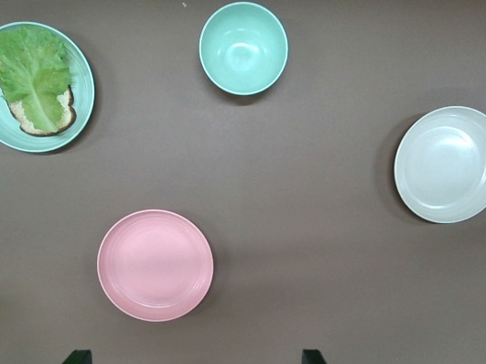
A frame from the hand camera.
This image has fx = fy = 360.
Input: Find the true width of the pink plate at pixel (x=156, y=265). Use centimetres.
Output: 19.8 cm
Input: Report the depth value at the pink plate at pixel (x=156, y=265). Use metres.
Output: 0.624 m
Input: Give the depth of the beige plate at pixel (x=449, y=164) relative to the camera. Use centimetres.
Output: 59.7 cm
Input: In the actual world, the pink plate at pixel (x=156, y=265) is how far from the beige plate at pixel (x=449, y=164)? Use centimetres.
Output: 53.3 cm
